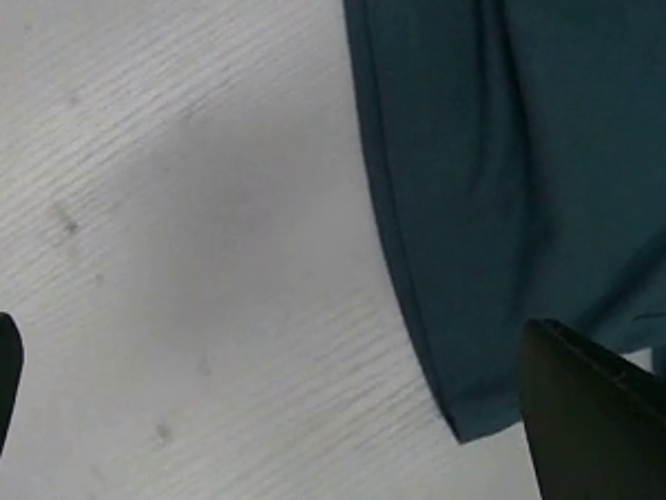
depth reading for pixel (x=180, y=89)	31.4 cm
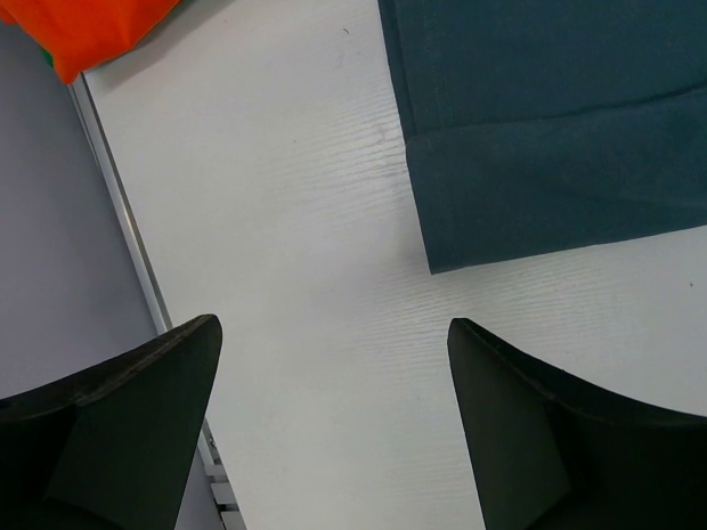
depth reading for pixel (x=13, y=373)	27.8 cm
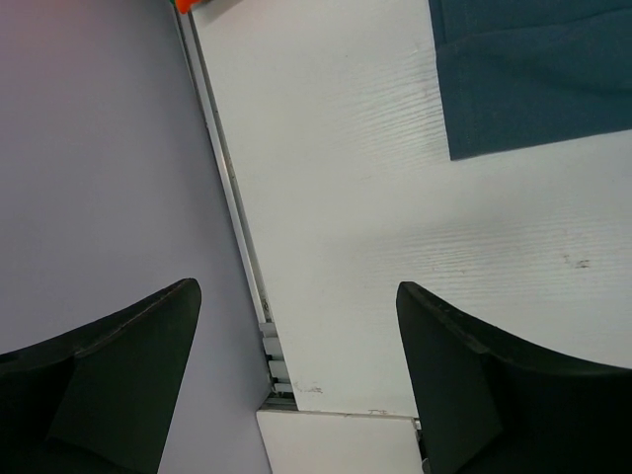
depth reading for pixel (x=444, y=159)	31.1 cm
